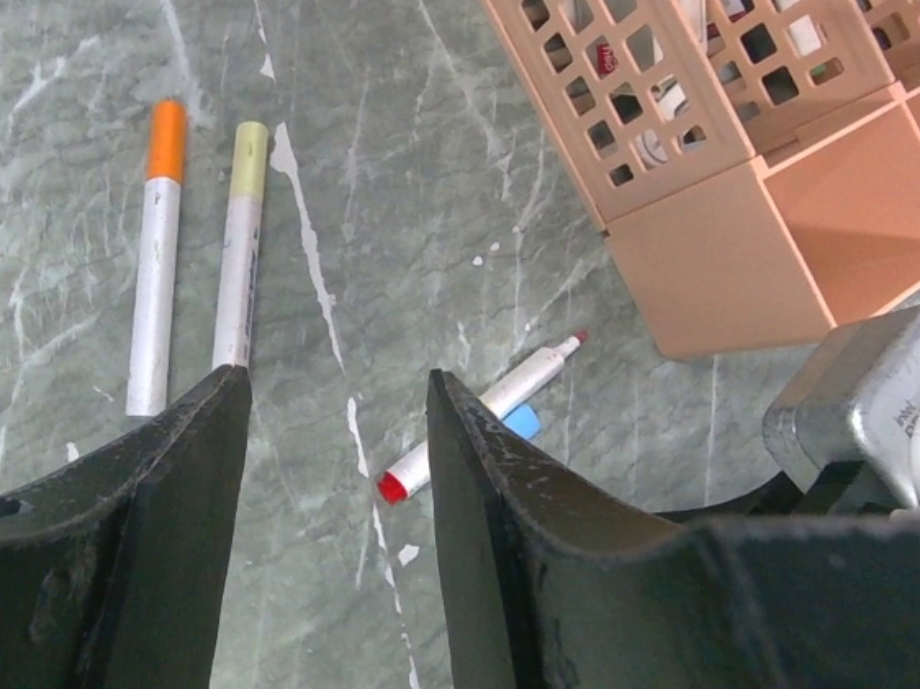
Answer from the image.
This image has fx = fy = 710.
Scanning the gripper right-to-left across the camera view, does it line up with the orange cap at pixel (169, 115) before or after crossing where it is now? -> after
If I widen the canvas only on the side opposite where the orange cap at pixel (169, 115) lies relative to the gripper, do I extend the right or left edge? -> right
